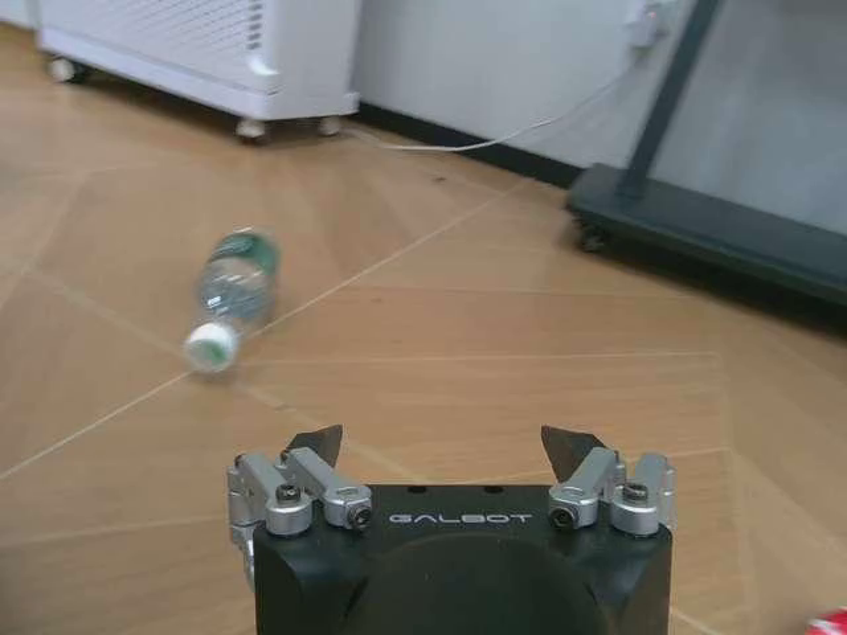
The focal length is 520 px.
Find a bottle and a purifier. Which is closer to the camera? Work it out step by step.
Bottle: pixel (240, 271), depth: about 42.2 cm
Purifier: pixel (260, 60), depth: about 86.1 cm
Depths: 42.2 < 86.1
Closer to the camera: bottle
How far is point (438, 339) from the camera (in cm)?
50.4
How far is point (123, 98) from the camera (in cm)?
105.9
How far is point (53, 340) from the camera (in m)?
0.381
